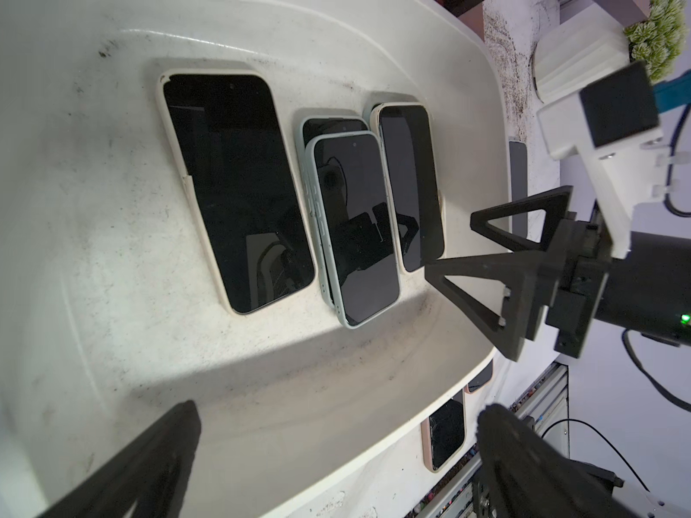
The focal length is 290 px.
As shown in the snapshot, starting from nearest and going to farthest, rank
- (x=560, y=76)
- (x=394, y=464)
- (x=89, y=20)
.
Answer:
(x=89, y=20), (x=394, y=464), (x=560, y=76)

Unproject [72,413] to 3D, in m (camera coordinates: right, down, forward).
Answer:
(-0.124, 0.066, 0.131)

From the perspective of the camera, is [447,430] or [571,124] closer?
[571,124]

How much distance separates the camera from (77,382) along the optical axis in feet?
0.465

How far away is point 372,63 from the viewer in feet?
0.826

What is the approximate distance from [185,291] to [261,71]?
0.156m

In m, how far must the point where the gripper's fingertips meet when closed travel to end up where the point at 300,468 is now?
0.102

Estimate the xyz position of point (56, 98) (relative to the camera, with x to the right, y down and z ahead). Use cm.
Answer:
(-15.0, -7.8, 14.8)

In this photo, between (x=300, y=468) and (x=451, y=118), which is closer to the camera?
(x=300, y=468)

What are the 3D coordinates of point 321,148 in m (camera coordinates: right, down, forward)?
(-0.019, -0.082, 0.228)

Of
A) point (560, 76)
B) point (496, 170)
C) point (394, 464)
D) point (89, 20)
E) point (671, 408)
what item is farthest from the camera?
point (671, 408)

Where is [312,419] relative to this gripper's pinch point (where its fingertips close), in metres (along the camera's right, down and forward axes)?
(-0.023, 0.058, 0.113)

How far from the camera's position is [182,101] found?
0.174 m

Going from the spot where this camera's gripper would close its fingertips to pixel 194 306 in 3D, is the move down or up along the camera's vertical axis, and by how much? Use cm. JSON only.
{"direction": "up", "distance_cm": 2.0}

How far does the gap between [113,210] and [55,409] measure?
9.6 centimetres

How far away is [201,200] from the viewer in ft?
0.601

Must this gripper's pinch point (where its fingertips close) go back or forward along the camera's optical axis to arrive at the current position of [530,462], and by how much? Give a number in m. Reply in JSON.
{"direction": "back", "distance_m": 0.019}

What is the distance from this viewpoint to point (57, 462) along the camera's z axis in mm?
108

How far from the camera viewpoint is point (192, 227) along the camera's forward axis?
19.0 centimetres

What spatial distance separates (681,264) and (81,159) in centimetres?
33.9

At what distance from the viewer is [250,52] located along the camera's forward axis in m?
0.202

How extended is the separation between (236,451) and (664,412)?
0.795 metres

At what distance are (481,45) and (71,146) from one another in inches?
11.91

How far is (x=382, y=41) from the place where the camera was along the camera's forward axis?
22.8 centimetres

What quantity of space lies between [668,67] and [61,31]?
646 millimetres

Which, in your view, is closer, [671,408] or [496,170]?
[496,170]

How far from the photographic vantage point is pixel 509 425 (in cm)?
8.9
